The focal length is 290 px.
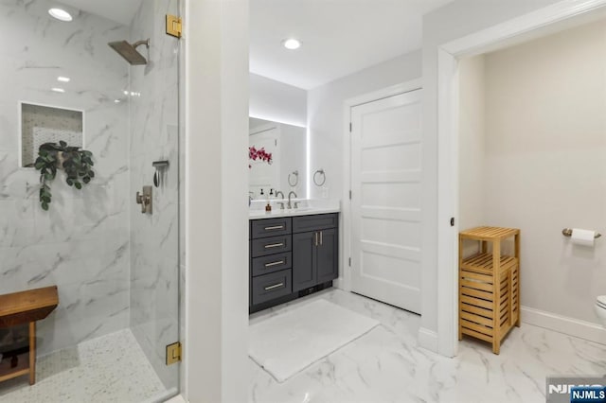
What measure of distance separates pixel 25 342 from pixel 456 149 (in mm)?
2983

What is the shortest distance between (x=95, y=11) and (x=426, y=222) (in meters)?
2.69

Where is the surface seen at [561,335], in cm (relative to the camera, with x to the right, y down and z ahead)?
(208, 107, 232)

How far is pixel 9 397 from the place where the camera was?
1490mm

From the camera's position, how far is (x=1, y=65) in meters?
1.67

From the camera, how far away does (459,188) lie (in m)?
2.38

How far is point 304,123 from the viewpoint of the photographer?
3768 mm

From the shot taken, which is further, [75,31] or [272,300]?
[272,300]

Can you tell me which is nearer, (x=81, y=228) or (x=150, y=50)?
(x=150, y=50)

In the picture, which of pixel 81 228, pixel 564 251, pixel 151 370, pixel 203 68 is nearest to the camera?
pixel 203 68

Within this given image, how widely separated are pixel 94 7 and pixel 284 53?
4.93 ft

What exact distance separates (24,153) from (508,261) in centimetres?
351

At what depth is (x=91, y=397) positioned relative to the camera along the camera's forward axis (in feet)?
5.00

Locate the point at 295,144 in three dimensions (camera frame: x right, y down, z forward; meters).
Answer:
(-0.09, -0.72, 3.63)

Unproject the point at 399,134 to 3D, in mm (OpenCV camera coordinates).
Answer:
(967, -672, 2910)

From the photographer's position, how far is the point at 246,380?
4.03 ft

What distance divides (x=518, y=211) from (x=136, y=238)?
10.4 feet

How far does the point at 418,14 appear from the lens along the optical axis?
2.17 meters

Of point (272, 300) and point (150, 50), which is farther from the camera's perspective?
point (272, 300)

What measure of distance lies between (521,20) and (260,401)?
8.69 feet

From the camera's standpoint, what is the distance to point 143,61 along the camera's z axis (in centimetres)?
176

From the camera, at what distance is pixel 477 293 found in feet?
7.03

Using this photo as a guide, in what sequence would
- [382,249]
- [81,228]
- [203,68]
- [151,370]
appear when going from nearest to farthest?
[203,68], [151,370], [81,228], [382,249]
